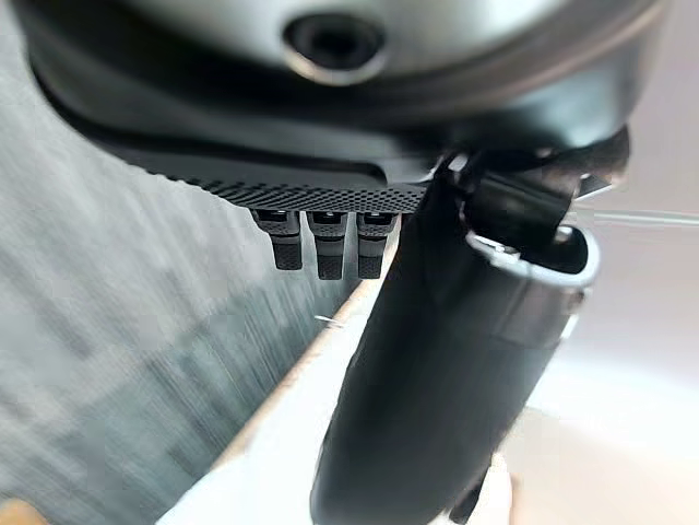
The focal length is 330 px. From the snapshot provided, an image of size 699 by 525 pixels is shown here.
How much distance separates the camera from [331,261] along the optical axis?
19.2 centimetres

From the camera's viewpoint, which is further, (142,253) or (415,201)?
(142,253)

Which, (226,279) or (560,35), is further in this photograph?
(226,279)

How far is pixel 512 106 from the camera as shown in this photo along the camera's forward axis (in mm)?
49

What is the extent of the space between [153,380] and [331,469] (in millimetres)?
894

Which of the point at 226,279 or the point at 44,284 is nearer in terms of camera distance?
the point at 44,284

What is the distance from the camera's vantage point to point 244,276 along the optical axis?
0.960 metres

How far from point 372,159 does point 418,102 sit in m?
0.014

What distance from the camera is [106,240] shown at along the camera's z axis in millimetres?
663

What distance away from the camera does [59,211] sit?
1.948ft

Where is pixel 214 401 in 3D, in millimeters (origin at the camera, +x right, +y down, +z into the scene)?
(-430, 362, 950)

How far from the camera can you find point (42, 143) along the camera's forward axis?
556 millimetres

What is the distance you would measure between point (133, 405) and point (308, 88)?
942 mm

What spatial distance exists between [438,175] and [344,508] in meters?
0.075

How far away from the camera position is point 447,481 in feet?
0.228

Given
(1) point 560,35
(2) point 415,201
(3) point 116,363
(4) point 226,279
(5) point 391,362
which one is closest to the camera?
(1) point 560,35

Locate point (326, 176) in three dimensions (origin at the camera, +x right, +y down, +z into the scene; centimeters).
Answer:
(-0.8, -2.0, 6.6)

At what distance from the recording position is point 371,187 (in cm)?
7.3

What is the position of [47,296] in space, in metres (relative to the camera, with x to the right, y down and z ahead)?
(-0.580, 0.040, 0.603)

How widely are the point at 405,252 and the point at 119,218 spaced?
0.801m

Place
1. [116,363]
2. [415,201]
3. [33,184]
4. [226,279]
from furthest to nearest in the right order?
[226,279] → [116,363] → [33,184] → [415,201]

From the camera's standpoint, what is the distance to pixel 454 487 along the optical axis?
71 mm

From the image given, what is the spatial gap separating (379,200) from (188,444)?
1.063 m
